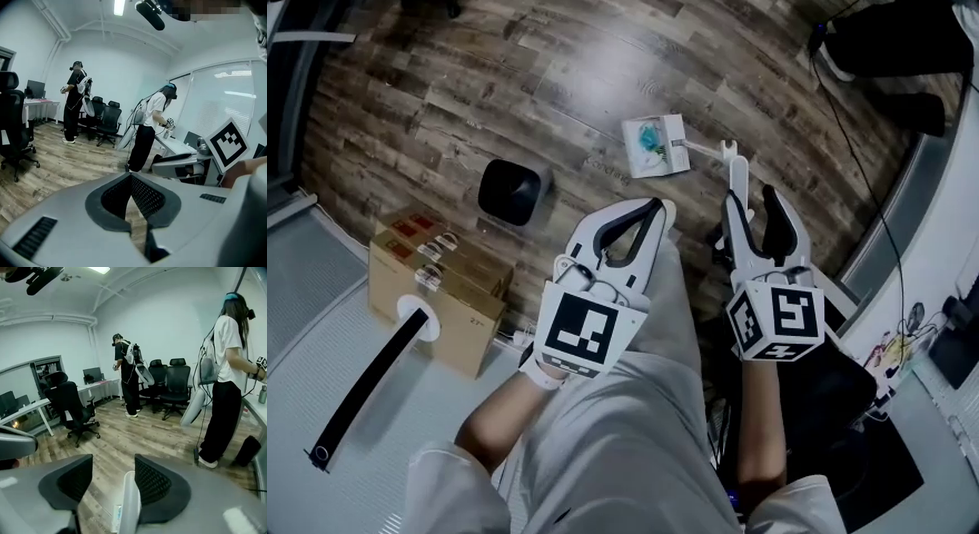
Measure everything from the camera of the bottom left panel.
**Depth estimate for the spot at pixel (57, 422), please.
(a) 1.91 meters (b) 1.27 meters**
a

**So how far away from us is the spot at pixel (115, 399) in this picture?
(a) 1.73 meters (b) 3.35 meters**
b

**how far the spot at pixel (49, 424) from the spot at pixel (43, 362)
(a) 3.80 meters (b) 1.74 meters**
b

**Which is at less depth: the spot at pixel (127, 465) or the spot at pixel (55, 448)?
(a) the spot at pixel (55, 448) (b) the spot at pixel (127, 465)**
b

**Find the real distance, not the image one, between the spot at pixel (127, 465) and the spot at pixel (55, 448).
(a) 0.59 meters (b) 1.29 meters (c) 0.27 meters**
b

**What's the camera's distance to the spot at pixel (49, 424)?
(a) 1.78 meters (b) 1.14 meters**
a

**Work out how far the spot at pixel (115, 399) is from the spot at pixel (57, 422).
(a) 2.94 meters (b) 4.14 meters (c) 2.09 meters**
c

